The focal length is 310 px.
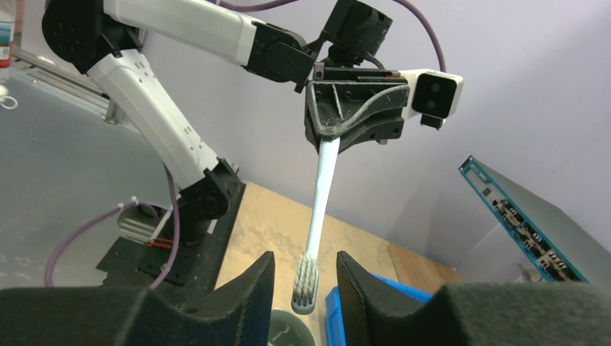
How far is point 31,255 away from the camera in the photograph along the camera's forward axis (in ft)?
1.273

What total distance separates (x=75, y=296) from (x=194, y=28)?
39.7 cm

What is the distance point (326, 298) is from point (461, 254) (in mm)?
598

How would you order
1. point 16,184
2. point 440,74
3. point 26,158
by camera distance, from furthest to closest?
point 26,158 → point 16,184 → point 440,74

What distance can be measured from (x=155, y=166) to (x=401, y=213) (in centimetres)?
63.8

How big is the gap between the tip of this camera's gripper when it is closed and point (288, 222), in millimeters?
593

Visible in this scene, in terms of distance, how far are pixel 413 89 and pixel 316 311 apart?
410 millimetres

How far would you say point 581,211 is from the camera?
0.726m

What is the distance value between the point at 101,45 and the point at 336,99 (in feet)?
1.013

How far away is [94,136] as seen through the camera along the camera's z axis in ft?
2.059

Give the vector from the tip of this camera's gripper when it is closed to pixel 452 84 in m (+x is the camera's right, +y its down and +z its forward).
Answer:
(0.144, -0.128, 0.165)

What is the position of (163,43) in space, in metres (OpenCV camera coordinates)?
(-0.318, -0.287, 0.668)

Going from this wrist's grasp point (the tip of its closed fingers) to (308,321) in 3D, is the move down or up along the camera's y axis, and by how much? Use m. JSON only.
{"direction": "down", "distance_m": 0.208}

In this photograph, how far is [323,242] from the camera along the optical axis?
0.736m

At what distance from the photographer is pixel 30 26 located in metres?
0.699

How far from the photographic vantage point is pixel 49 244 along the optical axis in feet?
1.341

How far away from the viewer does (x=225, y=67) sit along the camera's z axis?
2.271ft

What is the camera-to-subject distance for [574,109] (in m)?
0.745

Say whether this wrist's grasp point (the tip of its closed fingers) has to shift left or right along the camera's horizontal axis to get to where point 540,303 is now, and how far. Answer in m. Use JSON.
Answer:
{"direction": "right", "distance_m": 0.027}

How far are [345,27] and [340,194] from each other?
550mm

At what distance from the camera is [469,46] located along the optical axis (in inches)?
26.70

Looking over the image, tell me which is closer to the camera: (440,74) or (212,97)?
(440,74)

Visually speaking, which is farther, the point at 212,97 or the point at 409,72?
the point at 212,97

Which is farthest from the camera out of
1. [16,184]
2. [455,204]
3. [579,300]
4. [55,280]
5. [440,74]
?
[455,204]

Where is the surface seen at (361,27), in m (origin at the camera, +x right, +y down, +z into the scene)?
(0.054, -0.161, 0.333)

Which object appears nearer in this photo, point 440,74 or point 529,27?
point 440,74

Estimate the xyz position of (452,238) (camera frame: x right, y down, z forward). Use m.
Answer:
(0.420, 0.184, 0.927)
